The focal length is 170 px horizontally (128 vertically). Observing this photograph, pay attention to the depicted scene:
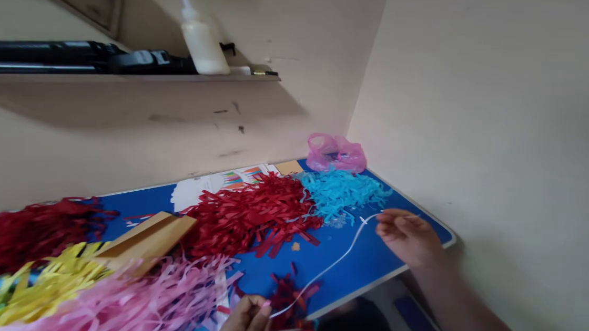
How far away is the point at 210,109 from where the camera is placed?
0.495 meters

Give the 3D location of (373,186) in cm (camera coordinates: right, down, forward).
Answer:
(25.5, 9.1, 50.7)

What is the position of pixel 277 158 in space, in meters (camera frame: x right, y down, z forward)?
(-0.071, -0.036, 0.731)

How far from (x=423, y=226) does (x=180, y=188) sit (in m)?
0.689

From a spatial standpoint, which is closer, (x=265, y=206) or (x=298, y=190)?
(x=265, y=206)

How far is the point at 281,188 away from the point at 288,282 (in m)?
0.303

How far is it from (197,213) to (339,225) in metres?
0.405

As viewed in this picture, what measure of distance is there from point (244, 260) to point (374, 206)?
1.340 feet

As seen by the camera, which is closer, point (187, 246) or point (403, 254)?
point (403, 254)

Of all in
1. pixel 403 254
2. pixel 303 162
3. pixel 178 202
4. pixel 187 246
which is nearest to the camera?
pixel 403 254

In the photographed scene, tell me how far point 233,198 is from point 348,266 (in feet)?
1.262

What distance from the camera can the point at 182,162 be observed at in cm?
59.7

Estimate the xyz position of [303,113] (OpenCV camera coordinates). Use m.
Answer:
(0.035, -0.244, 0.607)

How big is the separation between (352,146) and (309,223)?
0.406 m

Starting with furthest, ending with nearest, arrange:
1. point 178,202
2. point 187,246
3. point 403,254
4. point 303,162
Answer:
1. point 303,162
2. point 178,202
3. point 187,246
4. point 403,254

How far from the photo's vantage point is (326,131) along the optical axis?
684 millimetres

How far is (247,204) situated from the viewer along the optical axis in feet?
1.569

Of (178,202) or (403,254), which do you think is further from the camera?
(178,202)

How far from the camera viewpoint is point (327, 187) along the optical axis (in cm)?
50.6

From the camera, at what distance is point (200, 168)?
64.1 cm

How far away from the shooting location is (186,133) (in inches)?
20.85

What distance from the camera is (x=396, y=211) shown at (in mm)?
240

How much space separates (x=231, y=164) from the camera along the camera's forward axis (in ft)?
2.206
